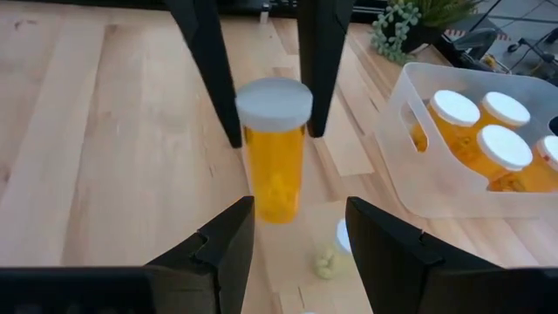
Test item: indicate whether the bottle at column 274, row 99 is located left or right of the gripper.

left

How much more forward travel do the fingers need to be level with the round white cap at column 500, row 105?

7.4 in

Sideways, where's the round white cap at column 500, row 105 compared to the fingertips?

8.5 in to the right

